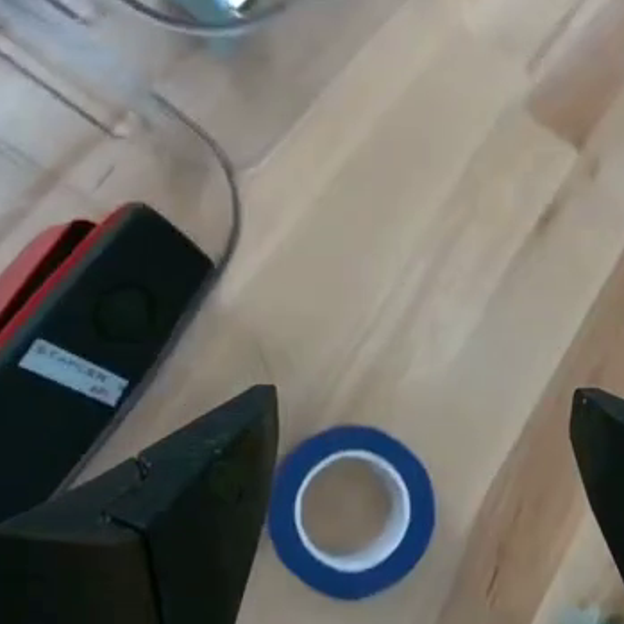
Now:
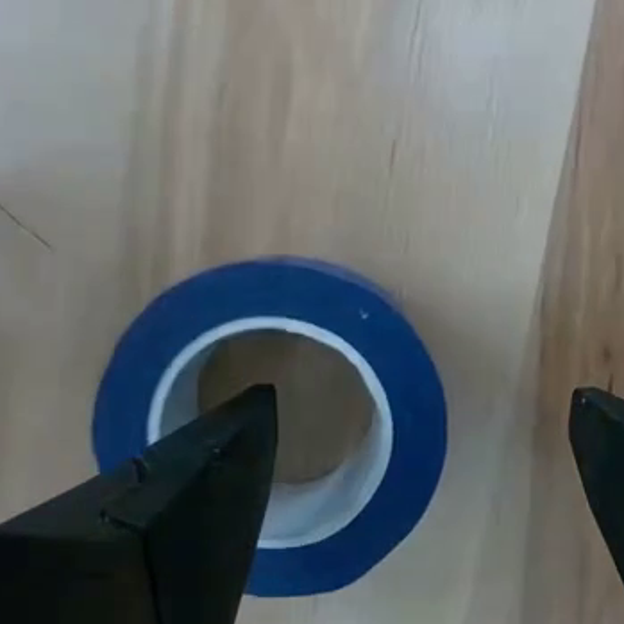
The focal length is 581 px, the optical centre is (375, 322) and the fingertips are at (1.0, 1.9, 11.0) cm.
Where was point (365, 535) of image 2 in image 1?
[385, 571]
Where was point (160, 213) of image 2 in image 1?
[328, 392]
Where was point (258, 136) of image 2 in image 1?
[387, 379]
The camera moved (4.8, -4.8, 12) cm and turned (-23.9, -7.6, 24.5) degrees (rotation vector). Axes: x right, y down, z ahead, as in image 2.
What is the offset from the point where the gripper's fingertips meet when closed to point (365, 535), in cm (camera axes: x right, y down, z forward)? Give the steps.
Same point in image 1: (385, 571)
Lens distortion: small
Corrected for the turn = (385, 571) rotated by (23.9, 7.6, -24.5) degrees = (505, 283)
Disparity in y = 283 − 535 = -252 px
Pixels from centre = 283 − 322 = -39 px
Depth = (focal length × move down − pixels from centre × move ahead) / disparity = (581 × (-4.8) − (-39) × 12) / (-252) = (-2788.8 − (-468)) / (-252) = -2320.8 / (-252) = 9.2 cm
Right of the camera = (x − centre x) × depth / focal length = (365 − 375) × 9.2 / 581 = -0.2 cm
Down from the camera = (y − centre y) × depth / focal length = (535 − 322) × 9.2 / 581 = 3.4 cm
From the fingertips = (right, down, depth) − fingertips = (-0.2, 3.4, 9.2) − (1.0, 1.9, 11.0) = (-1.2, 1.5, -1.8) cm
Would the fingertips close on that exact spot? yes
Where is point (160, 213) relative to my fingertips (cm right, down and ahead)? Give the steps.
Same point in image 1: (328, 392)
Lens distortion: small
Corrected for the turn = (328, 392) rotated by (23.9, 7.6, -24.5) degrees = (385, 148)
Disparity in x = 385 − 160 = 225 px
Pixels from centre = 385 − 375 = 10 px
Depth = (focal length × move right − pixels from centre × move ahead) / disparity = (581 × 4.8 − 10 × 12) / 225 = (2788.8 − 120) / 225 = 2668.8 / 225 = 11.9 cm
Right of the camera = (x − centre x) × depth / focal length = (160 − 375) × 11.9 / 581 = -4.4 cm
Down from the camera = (y − centre y) × depth / focal length = (213 − 322) × 11.9 / 581 = -2.2 cm
From the fingertips = (right, down, depth) − fingertips = (-4.4, -2.2, 11.9) − (1.0, 1.9, 11.0) = (-5.4, -4.1, 0.9) cm
Would the fingertips close on that exact spot? no
